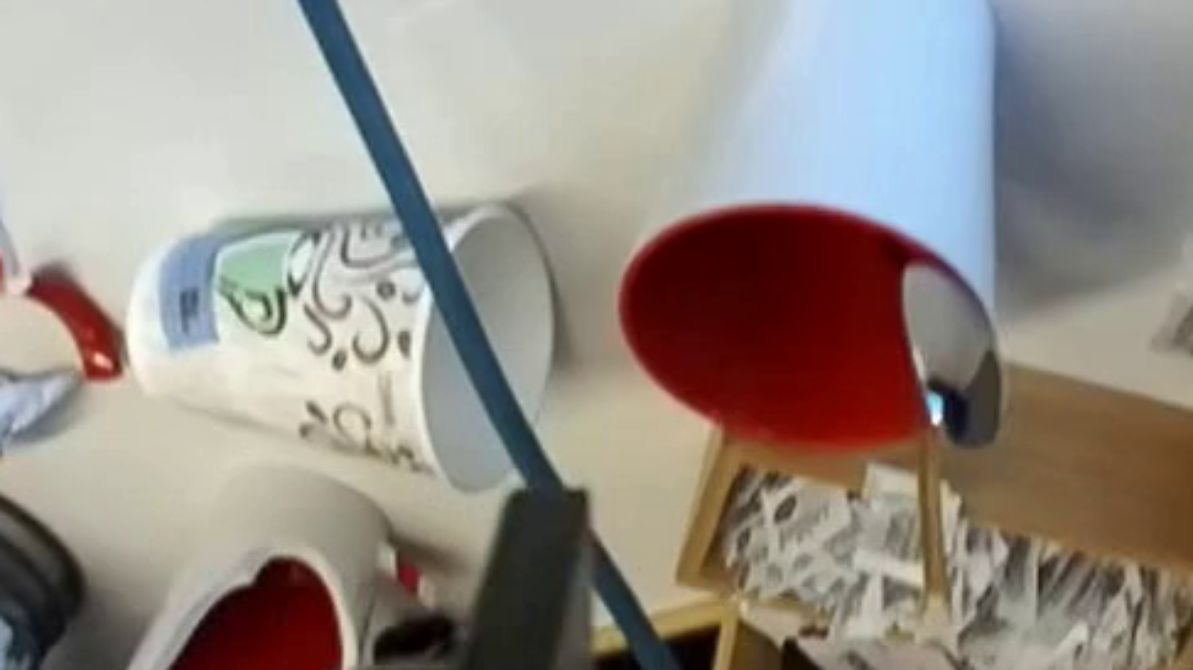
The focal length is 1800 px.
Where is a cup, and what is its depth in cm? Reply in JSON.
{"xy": [833, 190], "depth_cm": 39.0}
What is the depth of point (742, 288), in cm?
46.3
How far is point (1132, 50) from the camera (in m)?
0.48
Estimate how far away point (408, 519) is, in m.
0.74
